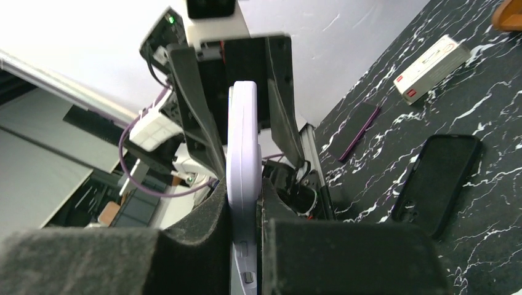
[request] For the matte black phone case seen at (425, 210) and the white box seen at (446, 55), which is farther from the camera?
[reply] the white box
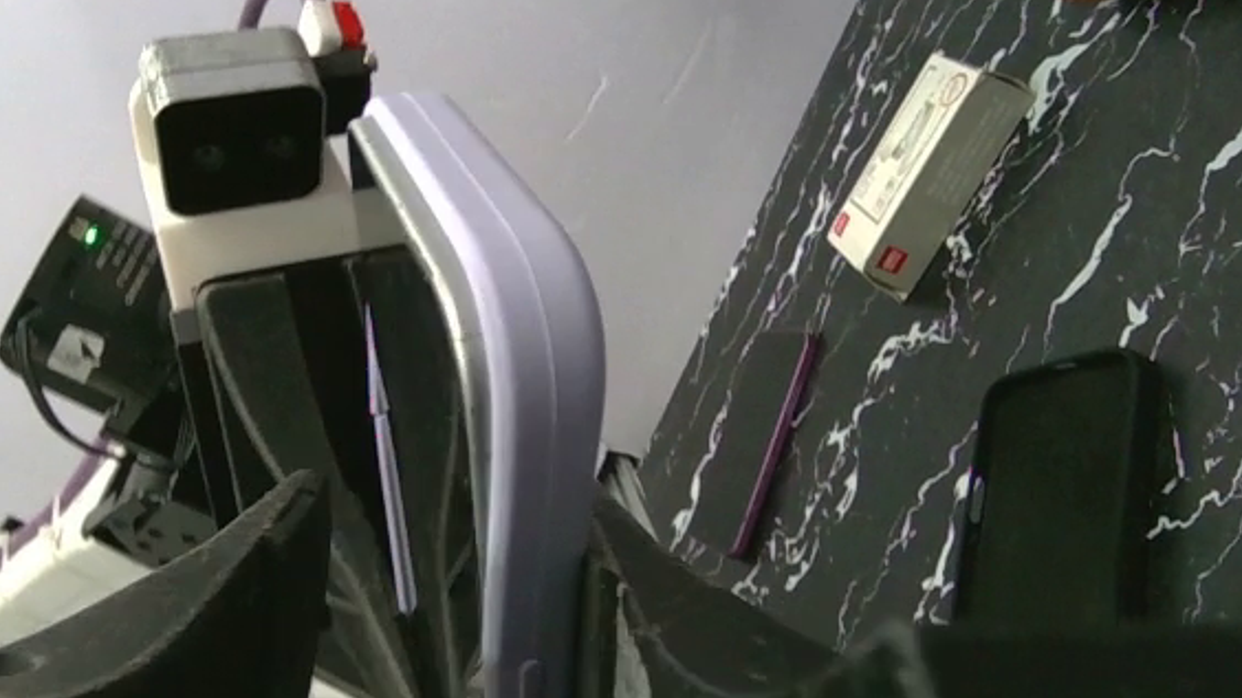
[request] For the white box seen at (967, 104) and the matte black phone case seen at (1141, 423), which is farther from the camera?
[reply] the white box
